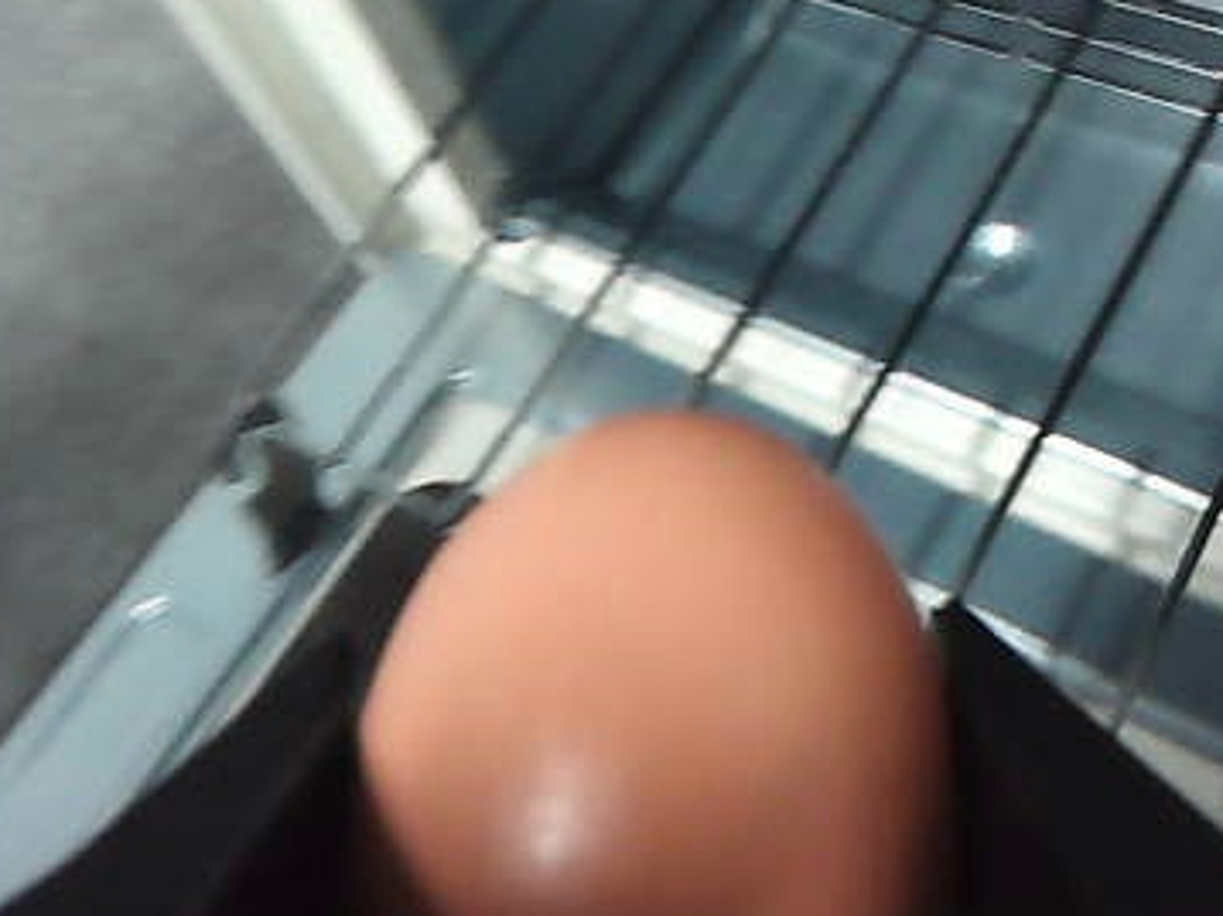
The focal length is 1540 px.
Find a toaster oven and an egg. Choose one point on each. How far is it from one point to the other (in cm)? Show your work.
Toaster oven: at (1146, 131), depth ≈ 29.0 cm
Egg: at (647, 869), depth ≈ 8.8 cm
Offset across the image ≈ 11.4 cm
Depth offset = 29.0 - 8.8 = 20.2 cm
Total distance = √(offset across the image² + depth offset²) = √(11.4² + 20.2²) = 23.2 cm
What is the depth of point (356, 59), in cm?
24.7
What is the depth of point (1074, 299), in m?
0.276
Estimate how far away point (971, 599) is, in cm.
25.4
